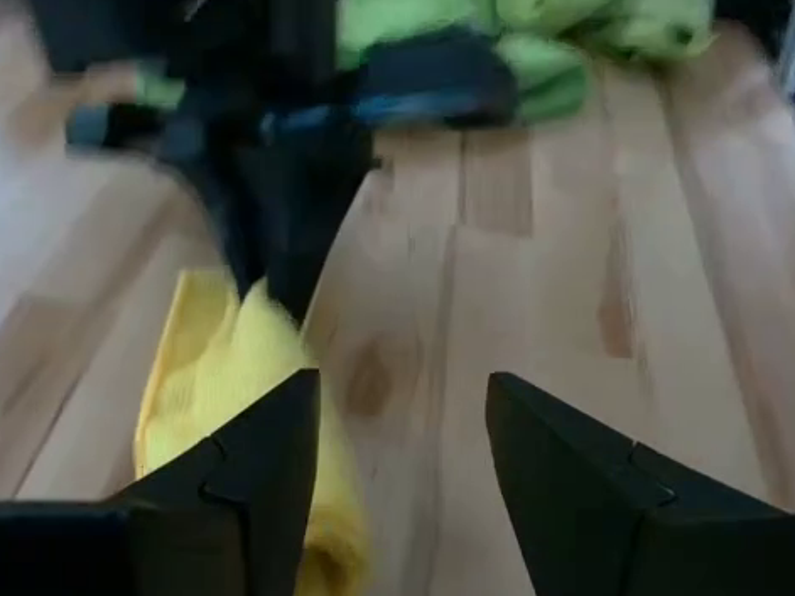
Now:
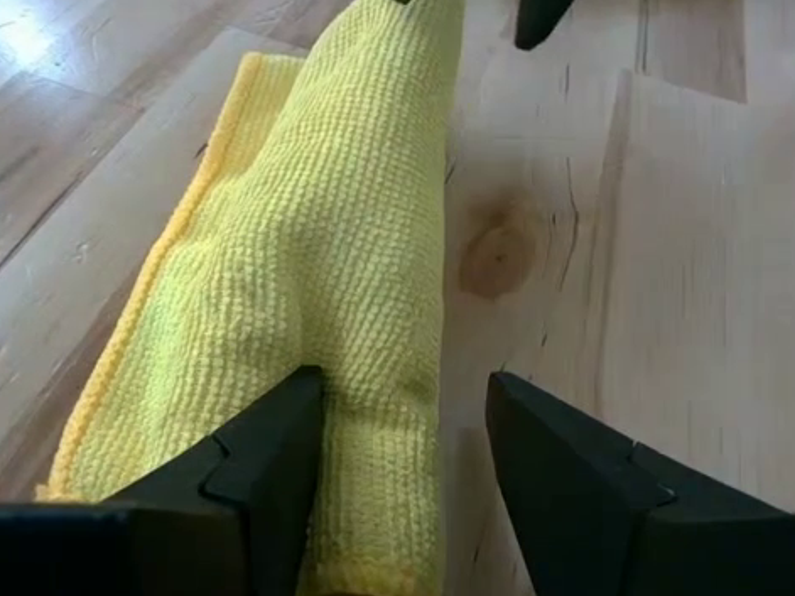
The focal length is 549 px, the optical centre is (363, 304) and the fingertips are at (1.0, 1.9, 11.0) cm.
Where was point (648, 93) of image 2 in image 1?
[467, 241]
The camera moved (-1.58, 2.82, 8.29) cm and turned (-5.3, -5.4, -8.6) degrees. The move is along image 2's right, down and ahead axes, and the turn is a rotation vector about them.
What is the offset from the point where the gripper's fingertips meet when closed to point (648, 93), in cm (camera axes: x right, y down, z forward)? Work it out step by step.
Same point in image 1: (467, 241)
Lens distortion: small
With the camera's turn undone = (467, 241) rotated by (5.3, 5.4, 8.6) degrees = (536, 208)
Shift in y = 208 - 93 = 115 px
Pixels from centre = 208 - 304 = -96 px
Depth = (focal length * move down - pixels from centre * move ahead) / shift = (549 * 2.82 - (-96) * 8.29) / 115 = (1548.18 - (-795.84)) / 115 = 2344.02 / 115 = 20.4 cm
Right of the camera = (x - centre x) * depth / focal length = (648 - 363) * 20.4 / 549 = 10.6 cm
Down from the camera = (y - centre y) * depth / focal length = (93 - 304) * 20.4 / 549 = -7.8 cm
Offset = (right, down, depth) - fingertips = (10.6, -7.8, 20.4) - (1.0, 1.9, 11.0) = (9.6, -9.7, 9.4) cm
Would closing now pinch that exact spot? no
